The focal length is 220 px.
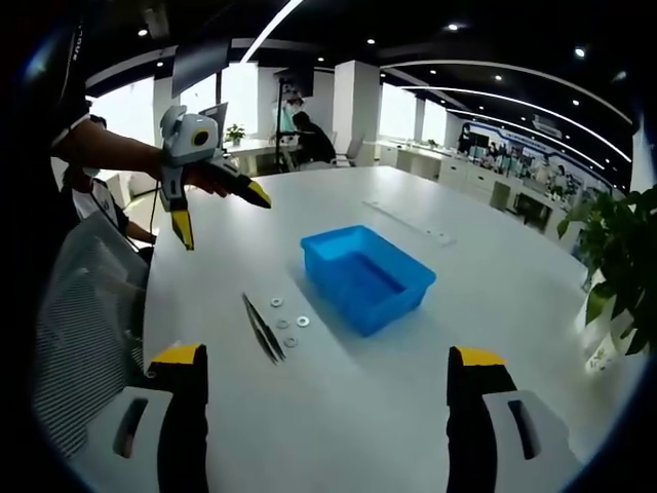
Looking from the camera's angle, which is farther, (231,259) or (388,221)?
(388,221)

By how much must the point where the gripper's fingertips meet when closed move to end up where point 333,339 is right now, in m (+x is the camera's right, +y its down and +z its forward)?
(-0.001, 0.041, 0.112)

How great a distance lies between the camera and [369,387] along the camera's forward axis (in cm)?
18.5

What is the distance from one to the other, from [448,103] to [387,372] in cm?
671.0

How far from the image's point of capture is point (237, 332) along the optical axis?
232 millimetres

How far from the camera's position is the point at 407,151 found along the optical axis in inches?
114.01

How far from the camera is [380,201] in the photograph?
0.650m

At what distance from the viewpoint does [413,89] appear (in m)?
4.044

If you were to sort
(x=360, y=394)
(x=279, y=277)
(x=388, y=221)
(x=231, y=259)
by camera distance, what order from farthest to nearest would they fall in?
(x=388, y=221) > (x=231, y=259) > (x=279, y=277) > (x=360, y=394)

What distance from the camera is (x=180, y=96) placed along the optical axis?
238.0 cm

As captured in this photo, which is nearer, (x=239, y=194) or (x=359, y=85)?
(x=239, y=194)

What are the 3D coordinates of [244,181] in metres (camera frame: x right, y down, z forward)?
(-0.120, -0.097, 0.275)

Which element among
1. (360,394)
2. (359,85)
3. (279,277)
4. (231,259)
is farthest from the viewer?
(359,85)

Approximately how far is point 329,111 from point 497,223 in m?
4.241

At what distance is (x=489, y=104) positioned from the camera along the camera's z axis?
3450 mm

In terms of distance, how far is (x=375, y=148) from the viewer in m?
3.448

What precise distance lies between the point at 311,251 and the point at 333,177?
68.0 cm

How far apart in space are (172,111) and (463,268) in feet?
1.791

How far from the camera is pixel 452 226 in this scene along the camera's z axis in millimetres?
536

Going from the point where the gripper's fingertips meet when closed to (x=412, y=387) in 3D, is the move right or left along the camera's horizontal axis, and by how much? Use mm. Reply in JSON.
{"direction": "right", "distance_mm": 81}

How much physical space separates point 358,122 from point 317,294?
440.1 cm

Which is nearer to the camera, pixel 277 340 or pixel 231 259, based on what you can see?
pixel 277 340

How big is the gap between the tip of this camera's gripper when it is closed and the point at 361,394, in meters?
0.099

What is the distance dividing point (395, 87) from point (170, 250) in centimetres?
545.8

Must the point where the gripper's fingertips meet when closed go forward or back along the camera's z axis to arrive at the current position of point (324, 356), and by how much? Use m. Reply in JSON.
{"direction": "forward", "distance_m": 0.091}

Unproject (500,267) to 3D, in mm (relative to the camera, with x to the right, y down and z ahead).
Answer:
(377, 37, 373)

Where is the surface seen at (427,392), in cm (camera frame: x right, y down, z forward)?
(10.1, 14.8, 17.4)
